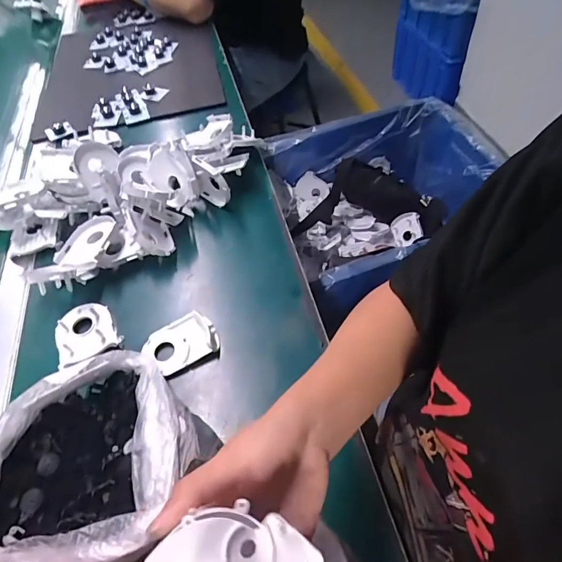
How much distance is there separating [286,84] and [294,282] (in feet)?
3.053

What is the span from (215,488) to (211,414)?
0.197 meters

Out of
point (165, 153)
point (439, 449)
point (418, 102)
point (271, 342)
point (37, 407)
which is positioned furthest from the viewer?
point (418, 102)

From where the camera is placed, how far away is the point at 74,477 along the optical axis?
1.215 ft

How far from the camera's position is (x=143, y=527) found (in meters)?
0.306

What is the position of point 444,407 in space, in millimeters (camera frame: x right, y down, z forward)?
(106, 82, 264)

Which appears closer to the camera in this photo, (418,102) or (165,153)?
(165,153)

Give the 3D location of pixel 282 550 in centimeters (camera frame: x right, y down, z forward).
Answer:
(0.1, 13.1, 19.8)

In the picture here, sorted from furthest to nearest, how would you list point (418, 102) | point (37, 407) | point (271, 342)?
point (418, 102) > point (271, 342) > point (37, 407)

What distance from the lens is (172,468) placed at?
33.7cm

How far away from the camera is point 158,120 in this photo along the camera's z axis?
2.375 ft

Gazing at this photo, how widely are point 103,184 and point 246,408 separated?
0.339 meters

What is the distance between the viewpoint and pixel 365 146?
0.933m

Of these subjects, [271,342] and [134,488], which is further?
[271,342]

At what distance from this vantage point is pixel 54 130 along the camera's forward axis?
2.347 feet

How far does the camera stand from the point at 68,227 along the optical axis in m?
0.575

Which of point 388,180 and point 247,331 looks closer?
point 247,331

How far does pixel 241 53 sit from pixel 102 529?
1266 millimetres

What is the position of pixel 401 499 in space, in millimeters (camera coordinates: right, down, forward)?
(109, 198, 368)

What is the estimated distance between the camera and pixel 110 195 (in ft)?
1.739

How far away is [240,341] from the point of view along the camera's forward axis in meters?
0.464

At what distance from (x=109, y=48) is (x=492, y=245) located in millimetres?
965

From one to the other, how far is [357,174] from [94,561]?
0.788 m
